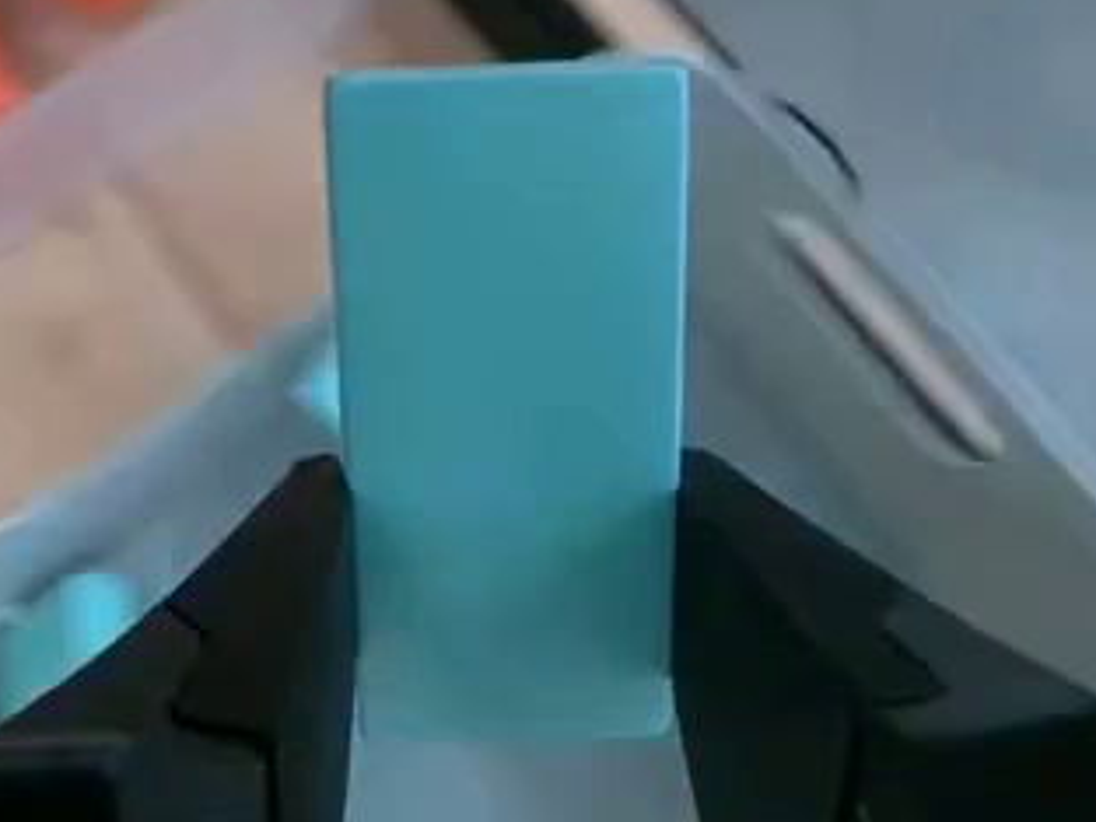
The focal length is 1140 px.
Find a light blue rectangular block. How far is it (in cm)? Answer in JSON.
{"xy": [502, 166], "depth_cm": 9.1}
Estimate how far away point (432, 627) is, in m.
0.101
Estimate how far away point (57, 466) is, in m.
0.266
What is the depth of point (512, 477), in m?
0.097
